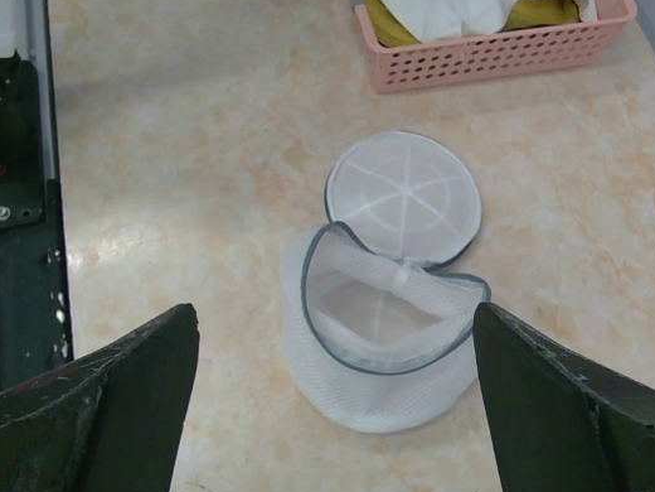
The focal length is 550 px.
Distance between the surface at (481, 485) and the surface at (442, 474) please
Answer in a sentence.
The surface at (481, 485) and the surface at (442, 474) sit about 35 millimetres from each other.
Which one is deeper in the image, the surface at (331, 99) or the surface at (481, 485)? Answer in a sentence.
Between the surface at (481, 485) and the surface at (331, 99), the greater distance from the camera belongs to the surface at (331, 99).
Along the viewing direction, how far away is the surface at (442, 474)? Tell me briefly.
The surface at (442, 474) is at a depth of 475 millimetres.
